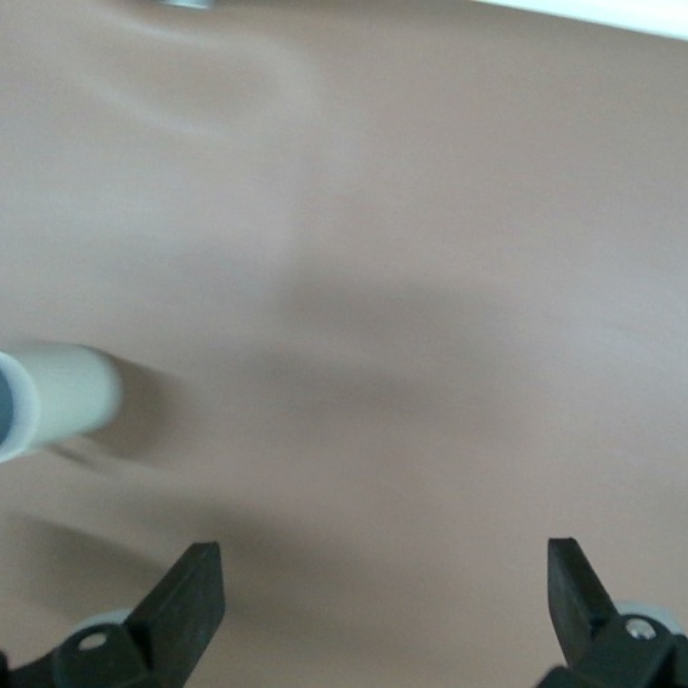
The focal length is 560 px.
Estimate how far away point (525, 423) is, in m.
0.429
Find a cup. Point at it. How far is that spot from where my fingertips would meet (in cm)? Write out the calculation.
Where the fingertips would meet: at (386, 548), depth ≈ 16.4 cm
Cup: at (29, 394), depth ≈ 38.7 cm
Ahead = object depth - fingertip depth = 38.7 - 16.4 = 22.3 cm
Right of the fingertips ≈ -26.7 cm
Down from the fingertips ≈ -2.5 cm
Distance = √(ahead² + right² + down²) = √(22.3² + (-26.7)² + (-2.5)²) = 34.9 cm
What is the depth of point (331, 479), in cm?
45.5
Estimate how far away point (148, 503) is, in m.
0.482
